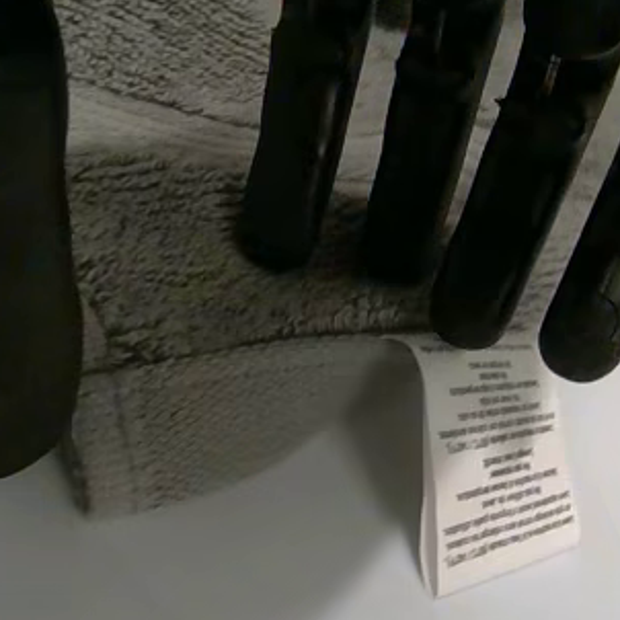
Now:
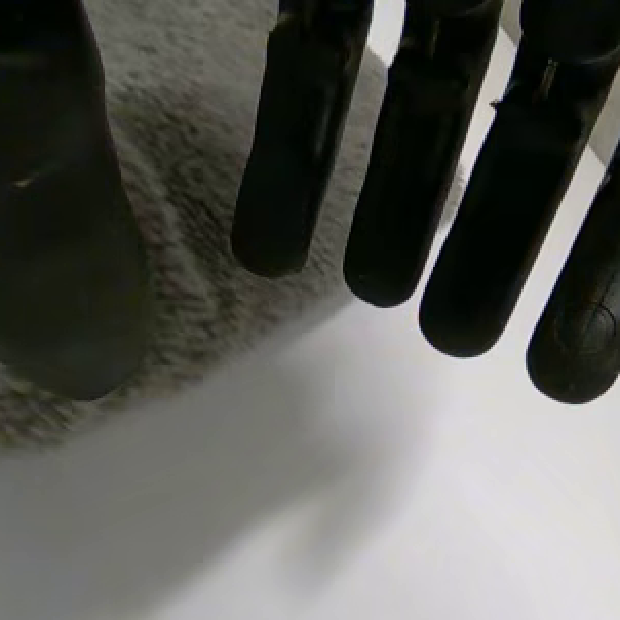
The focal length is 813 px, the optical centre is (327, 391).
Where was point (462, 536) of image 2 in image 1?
[597, 523]
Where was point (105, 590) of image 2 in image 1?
out of view
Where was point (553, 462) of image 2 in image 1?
out of view
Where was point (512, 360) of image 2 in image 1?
hidden
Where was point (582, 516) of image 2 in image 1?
out of view
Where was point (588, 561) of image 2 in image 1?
out of view
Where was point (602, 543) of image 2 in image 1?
out of view
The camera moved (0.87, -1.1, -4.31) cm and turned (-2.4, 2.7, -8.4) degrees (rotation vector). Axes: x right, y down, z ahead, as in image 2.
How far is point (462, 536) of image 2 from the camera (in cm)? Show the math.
In image 1: (597, 523)
Lens distortion: small
Without the rotation = (597, 523) rotated by (2.4, -2.7, 8.4) degrees = (534, 521)
Shift in x = 534 − 462 = 72 px
Pixels from centre = 534 − 327 = 207 px
Depth = (focal length × move right − pixels from centre × move ahead) ÷ shift = (813 × 0.87 − 207 × (-4.31)) ÷ 72 = (707.31 − (-892.17)) ÷ 72 = 1599.48 ÷ 72 = 22.2 cm
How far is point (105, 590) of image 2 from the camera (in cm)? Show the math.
In image 1: out of view, so can't triangulate
Depth by eye ≈ 14.2 cm
